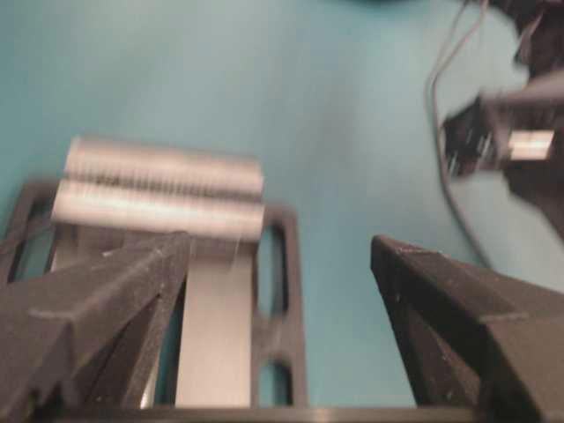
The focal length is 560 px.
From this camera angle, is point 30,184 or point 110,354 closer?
point 110,354

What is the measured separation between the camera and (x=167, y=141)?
389mm

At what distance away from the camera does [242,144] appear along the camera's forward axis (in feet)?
1.323

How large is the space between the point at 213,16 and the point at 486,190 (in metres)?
0.275

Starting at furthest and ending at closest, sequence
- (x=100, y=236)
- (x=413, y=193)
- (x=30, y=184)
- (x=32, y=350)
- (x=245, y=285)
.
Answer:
(x=413, y=193), (x=30, y=184), (x=245, y=285), (x=100, y=236), (x=32, y=350)

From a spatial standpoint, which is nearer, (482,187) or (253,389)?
(253,389)

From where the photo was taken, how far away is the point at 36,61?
0.411 m

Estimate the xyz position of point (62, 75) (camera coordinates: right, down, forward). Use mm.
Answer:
(-153, -97, 408)

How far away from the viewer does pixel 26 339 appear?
8.8 centimetres

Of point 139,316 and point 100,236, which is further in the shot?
point 100,236

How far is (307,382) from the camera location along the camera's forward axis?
0.986 feet

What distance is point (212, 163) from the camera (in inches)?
12.52

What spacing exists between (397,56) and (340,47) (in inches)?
2.14

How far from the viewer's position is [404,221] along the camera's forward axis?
39.0 centimetres

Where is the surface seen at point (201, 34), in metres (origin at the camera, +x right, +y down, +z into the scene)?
(-0.060, -0.147, 0.474)

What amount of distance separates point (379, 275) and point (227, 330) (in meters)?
0.140

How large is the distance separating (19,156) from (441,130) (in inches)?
12.52

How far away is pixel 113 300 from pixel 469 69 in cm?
49.8

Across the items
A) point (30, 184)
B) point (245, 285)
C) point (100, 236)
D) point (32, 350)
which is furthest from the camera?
point (30, 184)

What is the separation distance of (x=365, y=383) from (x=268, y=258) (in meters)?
0.093

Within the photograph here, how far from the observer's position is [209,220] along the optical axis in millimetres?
286

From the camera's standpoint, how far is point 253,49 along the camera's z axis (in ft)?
1.564

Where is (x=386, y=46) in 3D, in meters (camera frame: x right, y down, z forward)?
(0.107, -0.152, 0.524)
